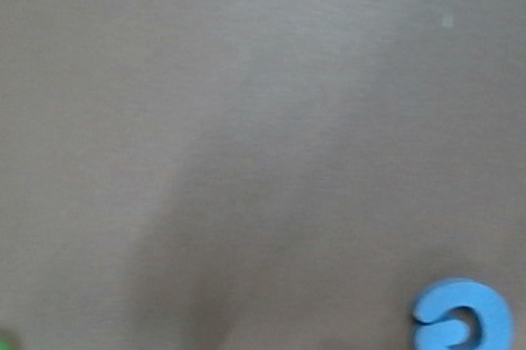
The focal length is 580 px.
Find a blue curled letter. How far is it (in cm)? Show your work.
Pixel: (444, 346)
Endpoints: (415, 328), (511, 328)
Span in pixels = 511 - 415 = 96 px
Physical span ~ 3.1 cm
Depth = focal length * physical span / span in pixels = 580 * 3.1 / 96 = 18.7 cm
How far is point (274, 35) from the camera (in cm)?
17.9
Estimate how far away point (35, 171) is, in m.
0.177
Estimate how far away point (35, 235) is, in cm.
17.9
